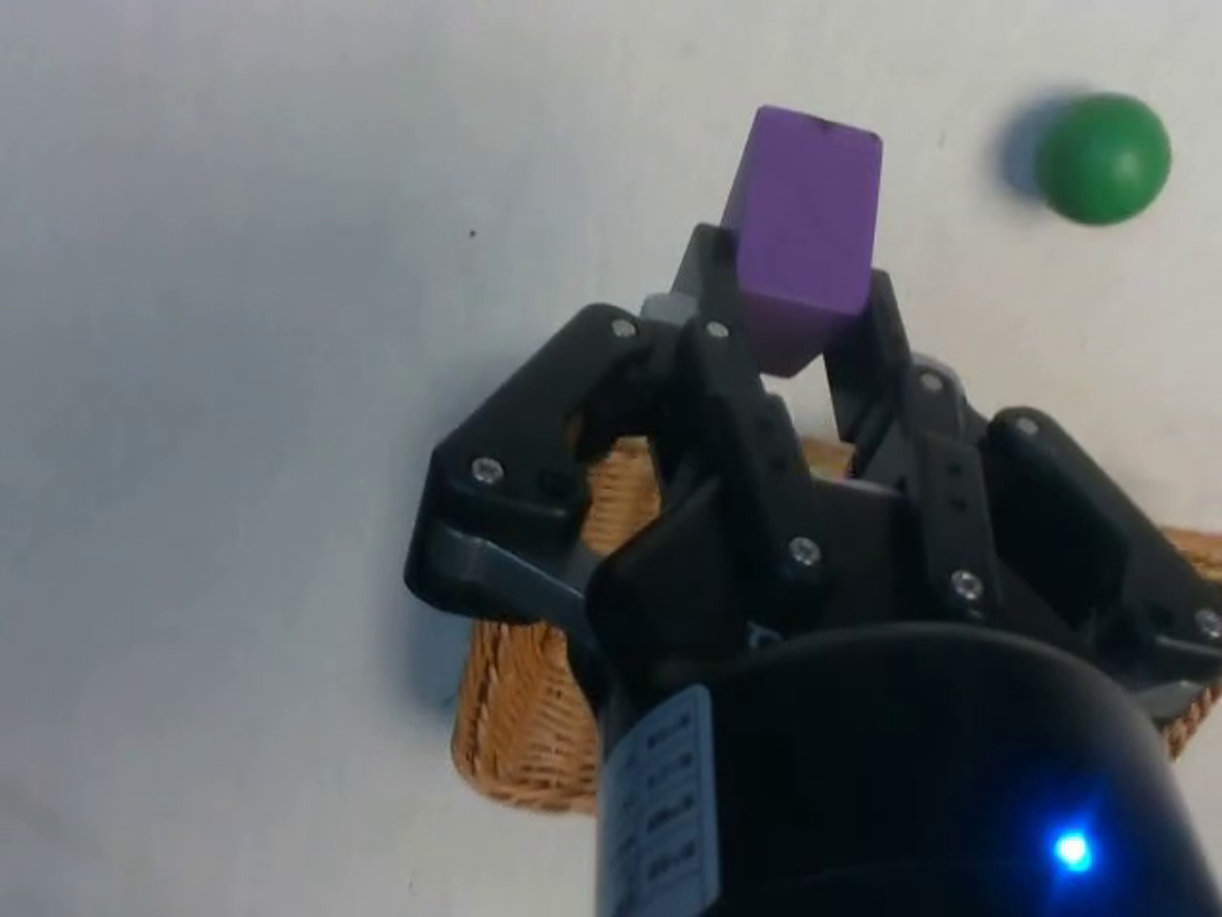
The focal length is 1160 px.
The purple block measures 2.5 centimetres across.
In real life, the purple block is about 4.9 centimetres long.
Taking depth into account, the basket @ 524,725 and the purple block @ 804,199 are 33.4 centimetres apart.
